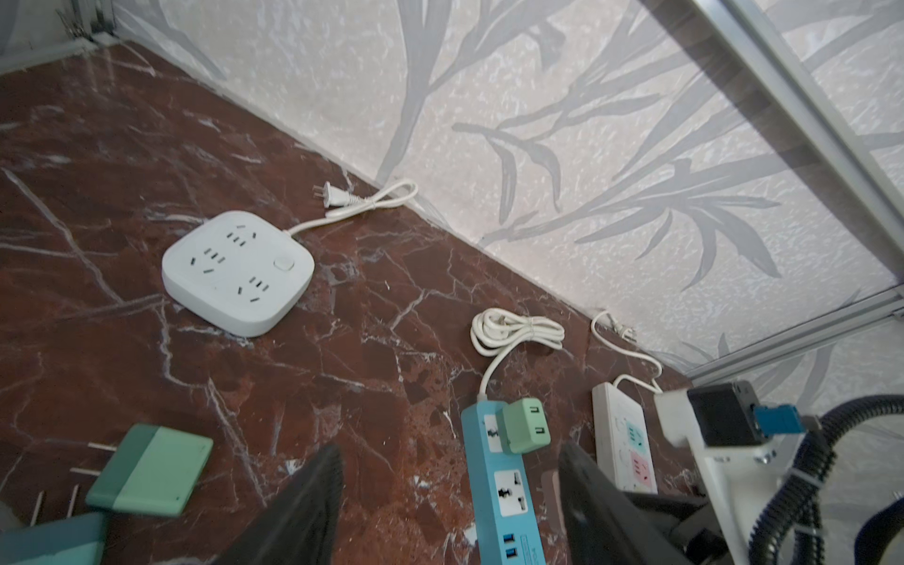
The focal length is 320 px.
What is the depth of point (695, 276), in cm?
57.9
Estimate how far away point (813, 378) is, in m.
0.592
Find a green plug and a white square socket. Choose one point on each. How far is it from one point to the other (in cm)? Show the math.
Green plug: pixel (525, 428), depth ≈ 30.3 cm
White square socket: pixel (237, 269), depth ≈ 28.0 cm
Gap across the image ≈ 29.6 cm
Depth gap = 30.3 − 28.0 = 2.3 cm
Distance = √(gap across the image² + depth gap²) = √(29.6² + 2.3²) = 29.7 cm
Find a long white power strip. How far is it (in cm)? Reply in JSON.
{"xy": [623, 442], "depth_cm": 43.1}
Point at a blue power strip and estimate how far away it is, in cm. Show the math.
Pixel: (500, 493)
Edges: (472, 492), (526, 480)
Size in the image = √((526 − 472)² + (492 − 480)²) = 55 px
True size ≈ 5.6 cm
Distance = focal length × true size ÷ size in the image = 320 × 5.6 ÷ 55 = 32.6 cm
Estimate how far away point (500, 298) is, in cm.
50.7
